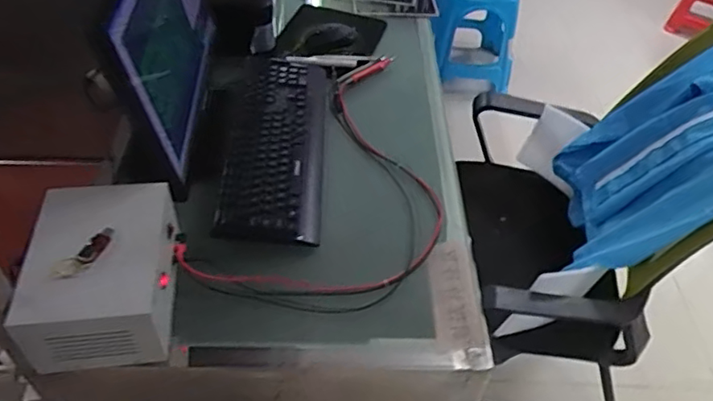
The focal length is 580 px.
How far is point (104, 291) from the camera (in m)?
0.675
